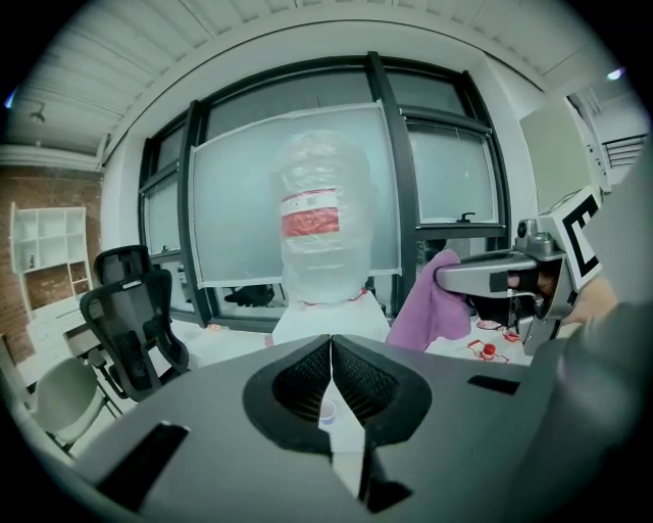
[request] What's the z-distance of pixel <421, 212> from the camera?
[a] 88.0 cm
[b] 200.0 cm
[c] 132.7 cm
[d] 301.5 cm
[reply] a
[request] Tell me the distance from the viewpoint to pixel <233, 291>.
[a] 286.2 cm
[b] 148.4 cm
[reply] b
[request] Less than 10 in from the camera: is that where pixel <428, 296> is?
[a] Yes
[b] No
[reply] a
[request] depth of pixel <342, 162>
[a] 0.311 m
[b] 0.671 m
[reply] a
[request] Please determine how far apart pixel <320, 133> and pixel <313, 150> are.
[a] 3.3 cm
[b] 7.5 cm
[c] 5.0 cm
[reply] c
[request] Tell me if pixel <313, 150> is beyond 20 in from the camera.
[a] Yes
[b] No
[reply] b
